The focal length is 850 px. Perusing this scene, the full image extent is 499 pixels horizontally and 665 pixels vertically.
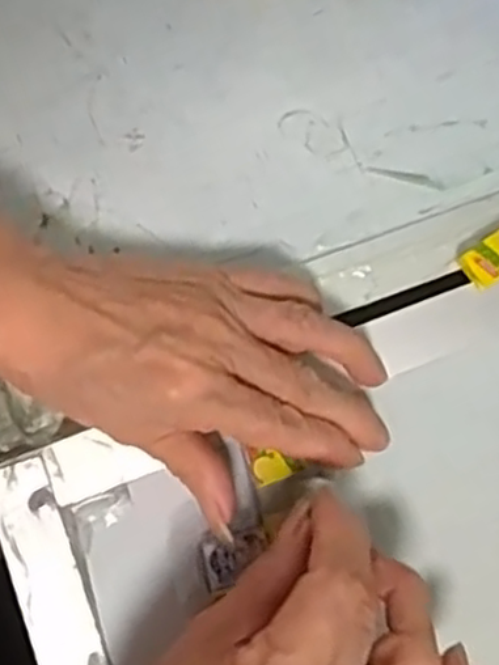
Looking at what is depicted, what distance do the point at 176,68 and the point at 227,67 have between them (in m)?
0.022

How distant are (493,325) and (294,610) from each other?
0.484 feet

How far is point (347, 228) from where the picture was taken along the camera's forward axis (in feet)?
1.161

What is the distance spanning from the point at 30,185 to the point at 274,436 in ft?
0.477

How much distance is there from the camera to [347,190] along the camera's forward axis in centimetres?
35.6

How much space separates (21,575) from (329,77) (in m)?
0.237

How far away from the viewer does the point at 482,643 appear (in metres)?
0.347

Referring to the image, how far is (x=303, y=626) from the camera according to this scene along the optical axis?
27.0 cm

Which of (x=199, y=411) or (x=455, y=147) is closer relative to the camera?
(x=199, y=411)

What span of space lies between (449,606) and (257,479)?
8.9 centimetres

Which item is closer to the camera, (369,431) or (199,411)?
(199,411)

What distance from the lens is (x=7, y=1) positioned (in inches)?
13.98

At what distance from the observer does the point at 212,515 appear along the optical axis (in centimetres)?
32.8

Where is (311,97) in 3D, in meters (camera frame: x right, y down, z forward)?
(0.027, -0.102, 0.360)

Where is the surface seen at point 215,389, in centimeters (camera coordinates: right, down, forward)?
(-1.2, 1.9, 30.1)

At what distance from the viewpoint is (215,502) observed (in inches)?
12.99

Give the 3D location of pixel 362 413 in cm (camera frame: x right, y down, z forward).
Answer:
(4.4, 3.0, 34.2)

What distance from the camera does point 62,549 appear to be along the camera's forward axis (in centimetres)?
34.1

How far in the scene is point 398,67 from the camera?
0.364 metres

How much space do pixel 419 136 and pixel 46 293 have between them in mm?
172
